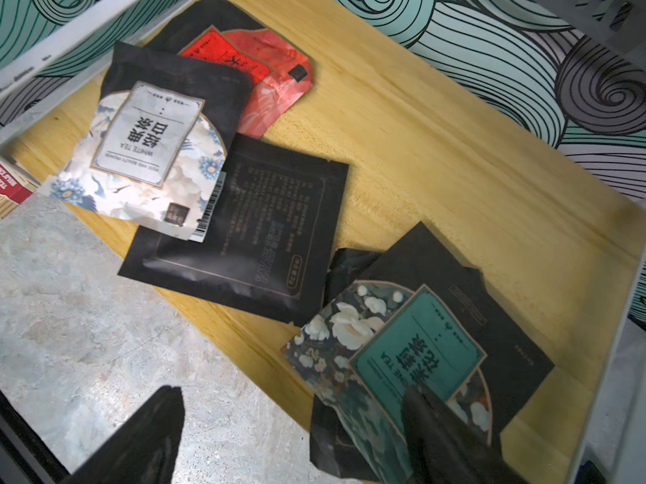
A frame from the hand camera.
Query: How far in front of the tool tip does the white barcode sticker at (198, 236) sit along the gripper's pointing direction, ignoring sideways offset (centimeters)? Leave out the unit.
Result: 5.8
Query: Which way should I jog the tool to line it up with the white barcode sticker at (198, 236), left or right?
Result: left
